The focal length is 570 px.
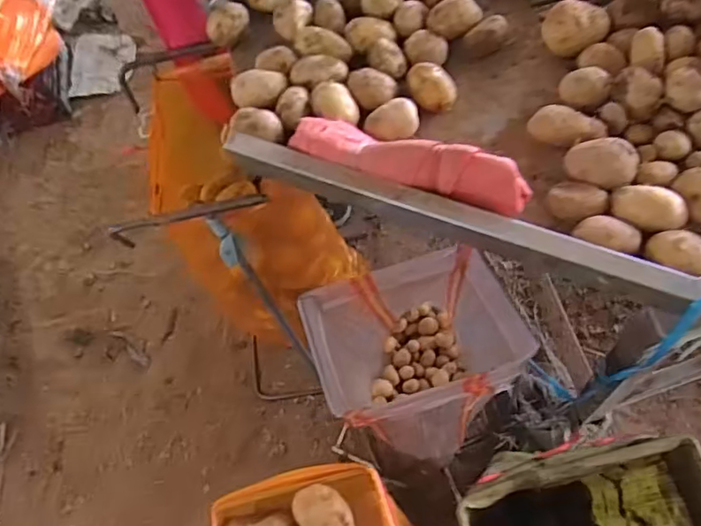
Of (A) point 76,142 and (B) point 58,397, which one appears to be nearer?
(B) point 58,397

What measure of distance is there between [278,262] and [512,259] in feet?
2.187

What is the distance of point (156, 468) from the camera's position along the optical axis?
1.395m

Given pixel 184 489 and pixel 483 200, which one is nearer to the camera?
pixel 483 200

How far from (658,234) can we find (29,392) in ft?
4.948

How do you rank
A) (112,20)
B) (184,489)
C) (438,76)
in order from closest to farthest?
(438,76) → (184,489) → (112,20)

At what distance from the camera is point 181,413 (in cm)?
145.2

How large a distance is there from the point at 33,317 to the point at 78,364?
0.208 metres

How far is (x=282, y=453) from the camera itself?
4.482 feet

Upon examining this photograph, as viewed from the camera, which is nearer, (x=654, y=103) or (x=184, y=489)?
(x=654, y=103)

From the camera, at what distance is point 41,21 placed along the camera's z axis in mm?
1795

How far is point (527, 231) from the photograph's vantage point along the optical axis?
0.592 metres

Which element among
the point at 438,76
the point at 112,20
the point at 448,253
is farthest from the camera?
the point at 112,20

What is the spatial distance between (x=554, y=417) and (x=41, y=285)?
1396 mm

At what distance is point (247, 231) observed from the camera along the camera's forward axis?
3.452ft

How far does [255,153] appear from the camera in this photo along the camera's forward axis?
714mm

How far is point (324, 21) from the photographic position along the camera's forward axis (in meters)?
0.815

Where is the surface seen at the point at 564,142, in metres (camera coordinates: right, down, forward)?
(0.260, -0.146, 0.659)

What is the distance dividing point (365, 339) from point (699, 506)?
65.7cm

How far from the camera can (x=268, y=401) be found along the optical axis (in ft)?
4.673

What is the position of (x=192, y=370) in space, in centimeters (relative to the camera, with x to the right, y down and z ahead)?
(-38.7, 27.1, 149.5)

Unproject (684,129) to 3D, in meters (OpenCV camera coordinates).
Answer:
(0.404, -0.162, 0.637)

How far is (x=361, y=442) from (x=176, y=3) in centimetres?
96.2
